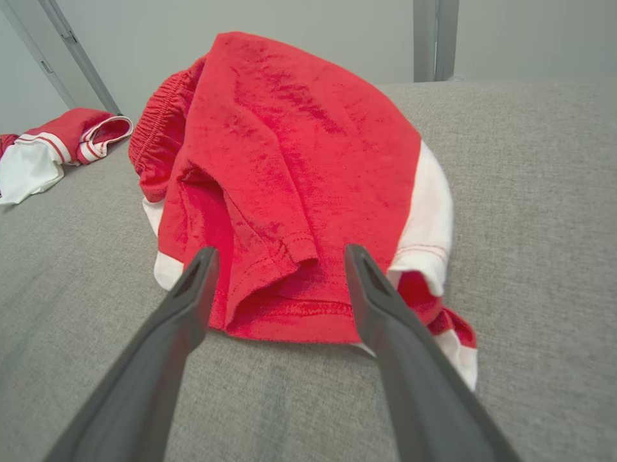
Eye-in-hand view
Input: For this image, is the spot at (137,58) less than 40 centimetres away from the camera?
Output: No
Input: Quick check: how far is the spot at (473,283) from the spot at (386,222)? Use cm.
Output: 4.8 centimetres
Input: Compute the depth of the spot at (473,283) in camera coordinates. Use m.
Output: 0.155 metres
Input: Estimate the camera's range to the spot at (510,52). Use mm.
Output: 571 millimetres
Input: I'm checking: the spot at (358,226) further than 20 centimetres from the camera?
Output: No
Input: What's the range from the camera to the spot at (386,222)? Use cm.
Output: 15.7 centimetres
